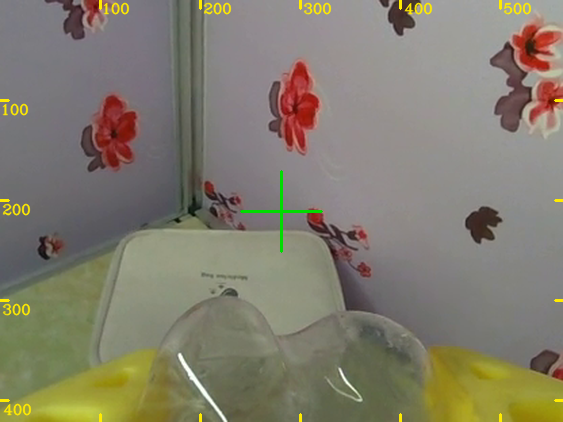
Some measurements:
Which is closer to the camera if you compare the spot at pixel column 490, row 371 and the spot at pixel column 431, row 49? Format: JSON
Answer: {"answer": "spot at pixel column 490, row 371"}
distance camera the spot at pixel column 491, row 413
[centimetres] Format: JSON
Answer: {"answer_cm": 7.3}
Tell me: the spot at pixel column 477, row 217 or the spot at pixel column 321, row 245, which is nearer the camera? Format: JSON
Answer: {"answer": "spot at pixel column 477, row 217"}
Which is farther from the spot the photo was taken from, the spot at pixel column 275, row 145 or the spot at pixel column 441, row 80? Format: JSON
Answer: {"answer": "spot at pixel column 275, row 145"}
